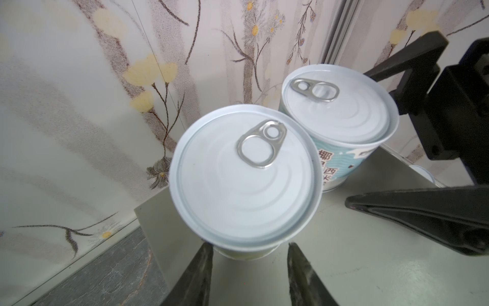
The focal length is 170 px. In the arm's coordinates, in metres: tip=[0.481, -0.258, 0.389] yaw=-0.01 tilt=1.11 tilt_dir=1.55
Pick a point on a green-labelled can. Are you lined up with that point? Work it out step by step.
Green-labelled can: at (246, 185)
Where the gripper would land if lowered vertically: (248, 250)
Offset right in the picture ≈ -0.002 m
Offset up in the picture ≈ 0.021 m
Picture right, in the arm's axes = (cos(yaw), sin(yaw)) = (cos(-0.01), sin(-0.01)) = (1.000, -0.010)
Picture up, in the arm's axes = (-sin(yaw), cos(yaw)) = (0.010, 1.000)
Move = offset right * picture right + offset up * picture up = -0.002 * (1.000, -0.010) + 0.021 * (0.010, 1.000) = (-0.002, 0.021) m
Goal = tip + move = (0.481, -0.258) + (-0.002, 0.021) = (0.479, -0.237) m
Length of the move = sqrt((-0.002)^2 + 0.021^2) = 0.021 m
Lined up (within 0.02 m)? 0.021 >= 0.02, so no
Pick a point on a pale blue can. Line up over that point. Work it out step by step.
Pale blue can: at (338, 111)
Where the gripper would land if lowered vertically: (248, 250)
Offset right in the picture ≈ 0.057 m
Offset up in the picture ≈ 0.070 m
Picture right, in the arm's axes = (cos(yaw), sin(yaw)) = (cos(-0.01), sin(-0.01)) = (1.000, -0.010)
Picture up, in the arm's axes = (-sin(yaw), cos(yaw)) = (0.010, 1.000)
Move = offset right * picture right + offset up * picture up = 0.057 * (1.000, -0.010) + 0.070 * (0.010, 1.000) = (0.058, 0.069) m
Goal = tip + move = (0.481, -0.258) + (0.058, 0.069) = (0.539, -0.189) m
Length of the move = sqrt(0.058^2 + 0.069^2) = 0.090 m
Lined up before the move (within 0.02 m)? 0.090 >= 0.02, so no
